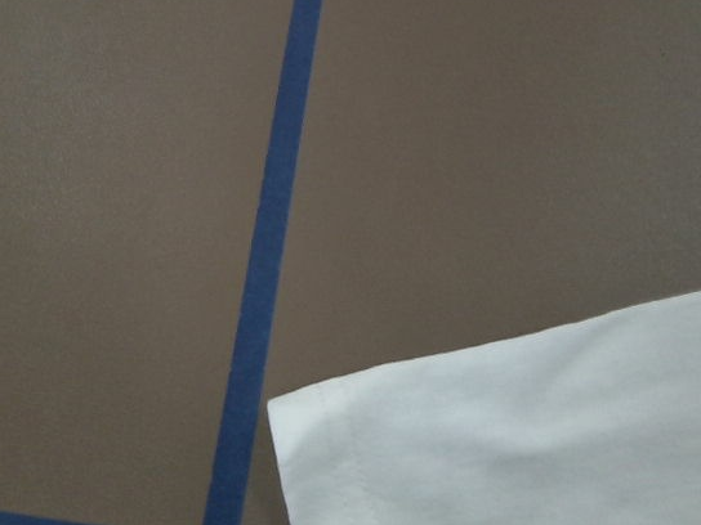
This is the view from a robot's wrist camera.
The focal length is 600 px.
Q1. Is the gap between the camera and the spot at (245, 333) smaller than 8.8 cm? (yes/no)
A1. No.

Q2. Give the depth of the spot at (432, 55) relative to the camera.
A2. 20.7 cm.

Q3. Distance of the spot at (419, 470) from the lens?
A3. 15.9 cm.

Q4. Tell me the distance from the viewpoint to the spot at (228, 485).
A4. 16.2 cm.

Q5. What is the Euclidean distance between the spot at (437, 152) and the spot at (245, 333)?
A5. 8.4 cm.

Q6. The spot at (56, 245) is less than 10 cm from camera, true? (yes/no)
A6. No.

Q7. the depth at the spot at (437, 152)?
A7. 19.5 cm.

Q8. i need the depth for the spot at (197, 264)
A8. 18.2 cm.

